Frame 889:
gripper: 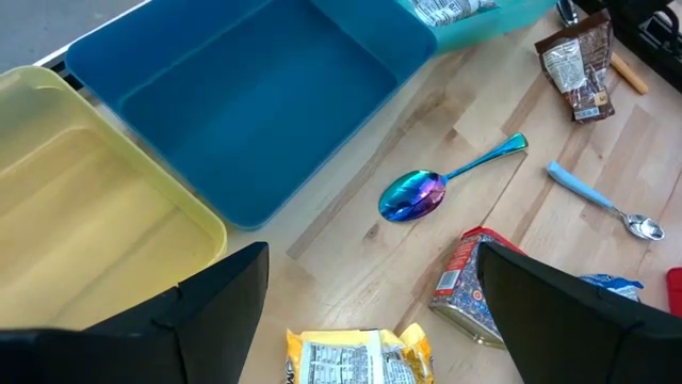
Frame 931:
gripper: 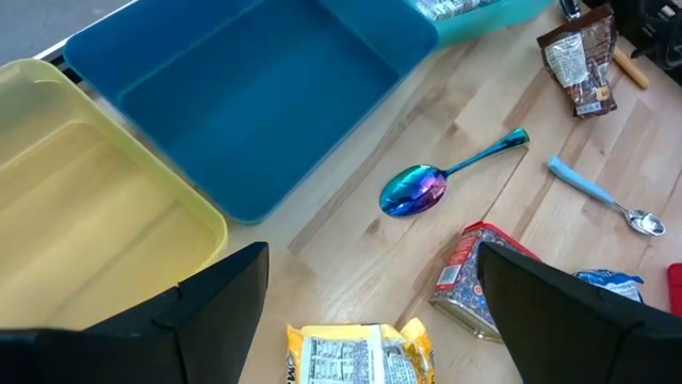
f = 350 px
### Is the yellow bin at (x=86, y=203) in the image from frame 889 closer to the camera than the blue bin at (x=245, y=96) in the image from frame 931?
yes

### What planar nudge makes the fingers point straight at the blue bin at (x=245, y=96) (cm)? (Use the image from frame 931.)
left: 10.5 / up: 3.2

